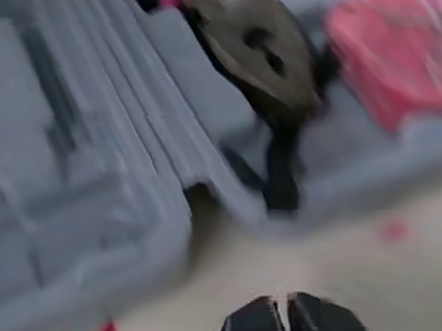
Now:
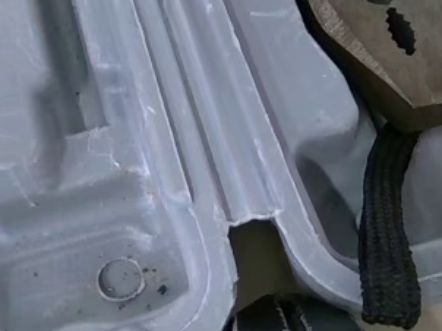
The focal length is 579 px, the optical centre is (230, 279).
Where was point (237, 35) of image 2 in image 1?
[172, 78]
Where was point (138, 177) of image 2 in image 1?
[119, 174]
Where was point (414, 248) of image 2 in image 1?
[301, 188]
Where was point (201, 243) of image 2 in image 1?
[165, 198]
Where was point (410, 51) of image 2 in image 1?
[283, 74]
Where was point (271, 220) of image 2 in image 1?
[208, 182]
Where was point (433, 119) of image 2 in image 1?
[306, 113]
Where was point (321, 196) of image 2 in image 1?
[239, 167]
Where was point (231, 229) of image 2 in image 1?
[184, 190]
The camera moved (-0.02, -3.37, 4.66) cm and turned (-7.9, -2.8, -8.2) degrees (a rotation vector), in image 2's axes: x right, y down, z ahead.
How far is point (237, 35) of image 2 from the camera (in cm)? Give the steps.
Same point in image 1: (172, 78)
Lens distortion: small
Corrected for the turn = (172, 78) rotated by (7.9, 2.8, 8.2) degrees = (235, -20)
Shift in y = -20 - 35 = -55 px
Pixels from centre = -20 - 279 = -299 px
Depth = (focal length × move down - pixels from centre × move ahead) / shift = (579 × (-3.37) - (-299) × 4.66) / (-55) = (-1951.23 - (-1393.34)) / (-55) = -557.89 / (-55) = 10.1 cm
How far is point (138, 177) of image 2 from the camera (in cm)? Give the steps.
Same point in image 1: (119, 174)
Lens distortion: small
Corrected for the turn = (119, 174) rotated by (7.9, 2.8, 8.2) degrees = (167, 77)
Shift in y = 77 - 177 = -100 px
Pixels from centre = 77 - 279 = -202 px
Depth = (focal length × move down - pixels from centre × move ahead) / shift = (579 × (-3.37) - (-202) × 4.66) / (-100) = (-1951.23 - (-941.32)) / (-100) = -1009.91 / (-100) = 10.1 cm
